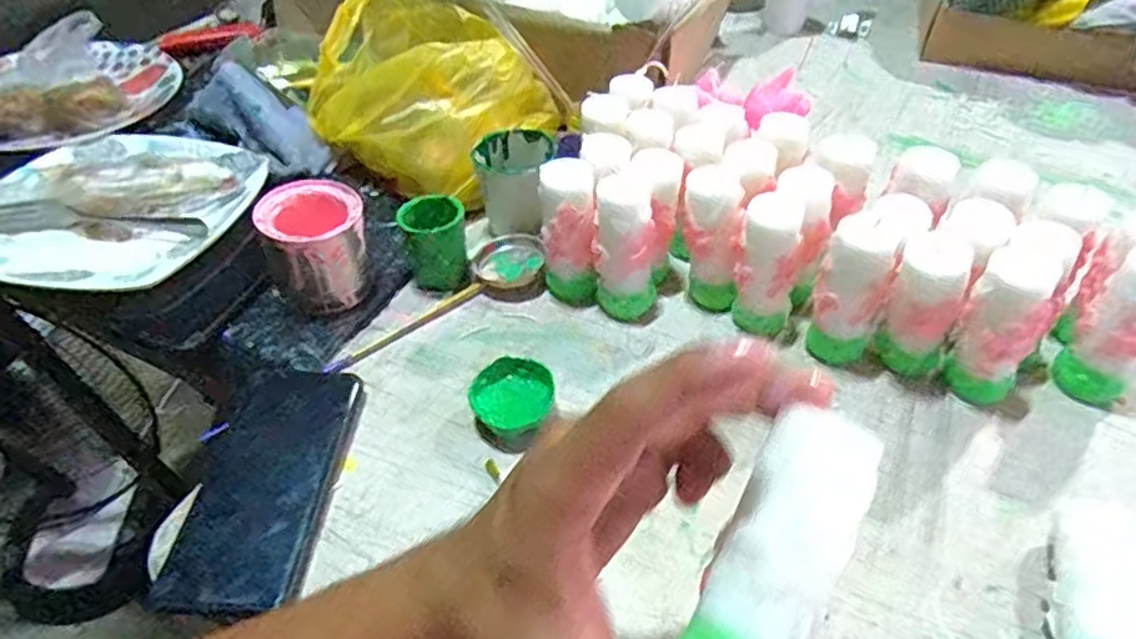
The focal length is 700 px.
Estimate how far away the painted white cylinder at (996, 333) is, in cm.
45.5
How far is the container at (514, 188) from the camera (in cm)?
60.2
